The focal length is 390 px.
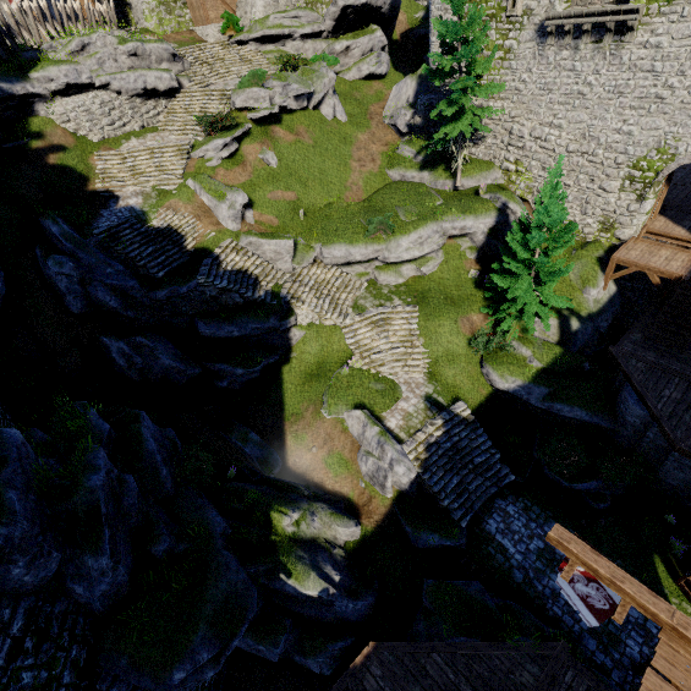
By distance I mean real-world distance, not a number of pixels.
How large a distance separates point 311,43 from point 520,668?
3842 cm

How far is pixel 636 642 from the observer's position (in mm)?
13701

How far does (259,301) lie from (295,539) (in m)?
11.4

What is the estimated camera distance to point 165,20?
29889mm

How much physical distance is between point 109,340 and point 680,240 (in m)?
29.3

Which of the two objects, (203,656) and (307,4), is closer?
(203,656)

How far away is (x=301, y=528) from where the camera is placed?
15.5 m

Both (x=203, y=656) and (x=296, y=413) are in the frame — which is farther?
(x=296, y=413)

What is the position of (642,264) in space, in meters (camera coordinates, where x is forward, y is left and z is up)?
(19.62, -14.93, 4.04)

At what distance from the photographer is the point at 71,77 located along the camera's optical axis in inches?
866

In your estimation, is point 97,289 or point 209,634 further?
point 97,289

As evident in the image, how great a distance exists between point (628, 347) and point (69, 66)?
3304 centimetres

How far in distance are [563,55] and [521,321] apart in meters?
13.7

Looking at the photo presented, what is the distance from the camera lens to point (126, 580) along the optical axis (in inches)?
449

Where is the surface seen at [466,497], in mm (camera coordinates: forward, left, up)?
(17103, -5275, -6624)

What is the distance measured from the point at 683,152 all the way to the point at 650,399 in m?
12.0

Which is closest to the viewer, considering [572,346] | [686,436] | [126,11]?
[686,436]

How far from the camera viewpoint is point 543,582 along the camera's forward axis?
1509cm

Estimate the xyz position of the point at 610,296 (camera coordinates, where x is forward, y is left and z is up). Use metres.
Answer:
(22.10, -15.01, 2.75)

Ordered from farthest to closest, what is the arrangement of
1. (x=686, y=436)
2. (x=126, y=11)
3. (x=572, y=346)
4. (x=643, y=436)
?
(x=126, y=11)
(x=572, y=346)
(x=643, y=436)
(x=686, y=436)

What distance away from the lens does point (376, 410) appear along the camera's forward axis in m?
19.0

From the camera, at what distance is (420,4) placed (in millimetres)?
35148

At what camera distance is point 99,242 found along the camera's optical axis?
19.5 metres
